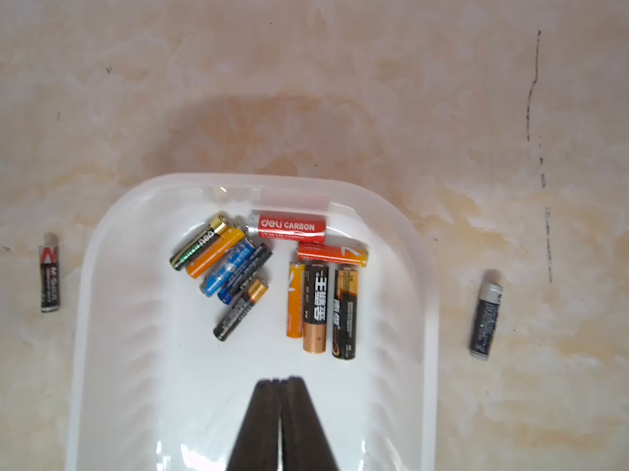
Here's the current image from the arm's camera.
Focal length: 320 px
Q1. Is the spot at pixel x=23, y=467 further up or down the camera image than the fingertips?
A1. down

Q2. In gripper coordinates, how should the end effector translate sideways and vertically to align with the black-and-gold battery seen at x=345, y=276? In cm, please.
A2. 4.1 centimeters to the right / 2.8 centimeters down

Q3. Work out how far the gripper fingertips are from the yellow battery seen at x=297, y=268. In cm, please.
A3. 11.0 centimeters

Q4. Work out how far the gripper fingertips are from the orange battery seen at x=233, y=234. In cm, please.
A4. 12.2 centimeters

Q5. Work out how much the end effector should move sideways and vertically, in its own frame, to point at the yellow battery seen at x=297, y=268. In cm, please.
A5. 1.2 centimeters to the right / 2.6 centimeters down

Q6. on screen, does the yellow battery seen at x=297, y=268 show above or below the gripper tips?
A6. above

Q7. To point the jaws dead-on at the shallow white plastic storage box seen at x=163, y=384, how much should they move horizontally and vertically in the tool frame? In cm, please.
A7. 7.6 centimeters to the left / 9.7 centimeters down

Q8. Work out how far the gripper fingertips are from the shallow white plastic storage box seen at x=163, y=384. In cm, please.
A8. 14.8 centimeters

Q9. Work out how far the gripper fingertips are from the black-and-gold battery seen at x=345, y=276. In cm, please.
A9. 11.1 centimeters

